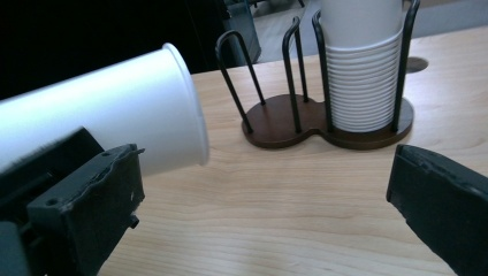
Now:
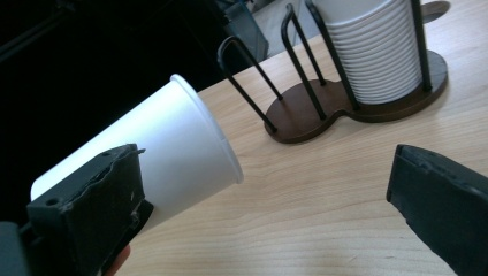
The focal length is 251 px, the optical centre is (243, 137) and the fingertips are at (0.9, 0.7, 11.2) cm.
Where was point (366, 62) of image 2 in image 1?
[350, 91]
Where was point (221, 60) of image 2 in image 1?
[219, 50]
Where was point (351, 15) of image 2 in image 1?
[350, 44]
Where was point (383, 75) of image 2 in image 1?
[362, 107]
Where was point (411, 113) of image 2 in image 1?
[375, 147]
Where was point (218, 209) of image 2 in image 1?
[176, 193]
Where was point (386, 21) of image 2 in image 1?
[377, 59]
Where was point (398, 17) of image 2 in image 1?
[388, 59]
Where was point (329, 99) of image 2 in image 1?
[308, 116]
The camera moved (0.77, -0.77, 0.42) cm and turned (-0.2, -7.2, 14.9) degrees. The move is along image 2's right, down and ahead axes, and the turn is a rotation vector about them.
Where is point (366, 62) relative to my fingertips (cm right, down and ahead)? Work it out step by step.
Same point in image 1: (350, 91)
Lens distortion: small
With the camera's turn undone = (350, 91) rotated by (0.2, 7.2, -14.9) degrees = (372, 55)
Parallax in y = 55 − 62 = -7 px, too small to triangulate
Depth by eye ≈ 22.7 cm
Right of the camera = (x − centre x) × depth ÷ focal length = (366 − 243) × 22.7 ÷ 251 = 11.1 cm
Down from the camera = (y − centre y) × depth ÷ focal length = (62 − 137) × 22.7 ÷ 251 = -6.8 cm
From the fingertips = (right, down, depth) − fingertips = (11.1, -6.8, 22.7) − (0.9, 0.7, 11.2) = (10.2, -7.5, 11.5) cm
Between the fingers? no
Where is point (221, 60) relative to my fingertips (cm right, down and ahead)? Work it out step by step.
Same point in image 1: (219, 50)
Lens distortion: small
With the camera's turn undone = (219, 50) rotated by (0.2, 7.2, -14.9) degrees = (229, 55)
Parallax in x = 229 − 221 = 8 px, too small to triangulate
Depth by eye ≈ 27.6 cm
Right of the camera = (x − centre x) × depth ÷ focal length = (221 − 243) × 27.6 ÷ 251 = -2.4 cm
Down from the camera = (y − centre y) × depth ÷ focal length = (60 − 137) × 27.6 ÷ 251 = -8.5 cm
From the fingertips = (right, down, depth) − fingertips = (-2.4, -8.5, 27.6) − (0.9, 0.7, 11.2) = (-3.3, -9.2, 16.4) cm
Between the fingers? no
